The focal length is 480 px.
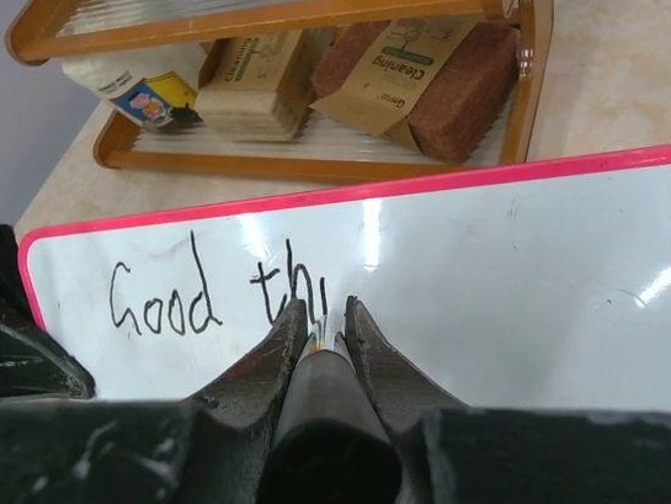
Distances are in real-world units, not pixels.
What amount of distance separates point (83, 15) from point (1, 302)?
1.120 ft

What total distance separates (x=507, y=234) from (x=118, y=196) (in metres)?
0.53

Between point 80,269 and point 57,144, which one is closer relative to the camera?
point 80,269

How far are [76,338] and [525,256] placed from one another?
252mm

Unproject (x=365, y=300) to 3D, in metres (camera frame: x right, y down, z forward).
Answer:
(0.012, 0.020, 0.200)

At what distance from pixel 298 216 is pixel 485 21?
0.26m

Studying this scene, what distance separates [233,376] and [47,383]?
26.7 centimetres

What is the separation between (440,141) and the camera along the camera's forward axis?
353 millimetres

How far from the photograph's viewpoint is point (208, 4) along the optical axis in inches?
15.15

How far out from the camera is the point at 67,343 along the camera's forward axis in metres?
0.29

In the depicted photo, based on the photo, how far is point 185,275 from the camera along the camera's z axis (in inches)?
9.34

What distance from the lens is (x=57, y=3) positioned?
50.7 centimetres

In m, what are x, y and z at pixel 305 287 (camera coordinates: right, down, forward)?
(-0.013, 0.015, 0.210)

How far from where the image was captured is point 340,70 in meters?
0.41

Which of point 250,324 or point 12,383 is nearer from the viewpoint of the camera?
point 250,324

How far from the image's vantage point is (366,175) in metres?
0.41

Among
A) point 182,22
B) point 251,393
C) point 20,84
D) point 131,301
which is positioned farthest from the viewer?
point 20,84

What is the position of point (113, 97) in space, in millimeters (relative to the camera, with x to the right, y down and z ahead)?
(-235, -163, 509)

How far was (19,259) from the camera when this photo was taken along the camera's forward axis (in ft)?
0.93

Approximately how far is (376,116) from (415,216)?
0.674ft

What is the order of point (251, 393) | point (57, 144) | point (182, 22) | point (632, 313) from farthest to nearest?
point (57, 144) > point (182, 22) > point (632, 313) > point (251, 393)

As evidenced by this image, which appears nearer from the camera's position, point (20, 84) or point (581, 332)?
point (581, 332)

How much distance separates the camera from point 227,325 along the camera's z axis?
0.23 m
